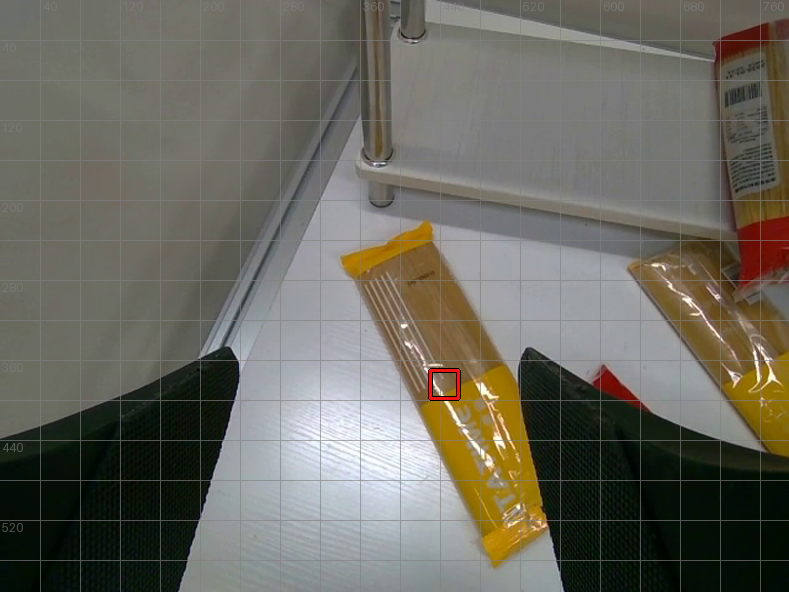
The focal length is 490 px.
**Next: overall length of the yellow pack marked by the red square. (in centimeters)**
About 26.8 centimetres, I think.

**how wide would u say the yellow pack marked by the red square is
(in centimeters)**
The yellow pack marked by the red square: about 8.2 centimetres.

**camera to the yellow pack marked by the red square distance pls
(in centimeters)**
39.3 centimetres from the camera.

